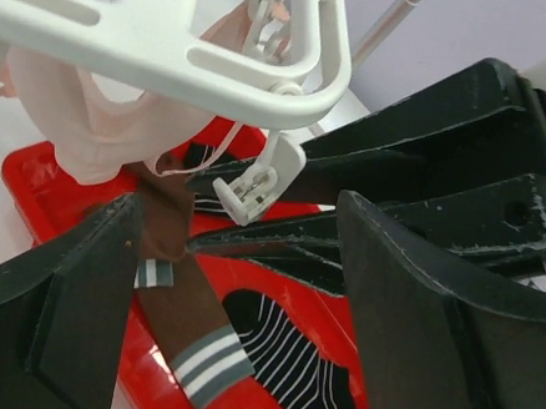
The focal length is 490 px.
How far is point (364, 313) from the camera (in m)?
0.117
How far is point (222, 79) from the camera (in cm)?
14.1
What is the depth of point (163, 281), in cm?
48.6
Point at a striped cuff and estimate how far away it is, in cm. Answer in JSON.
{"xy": [212, 364], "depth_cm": 48.1}
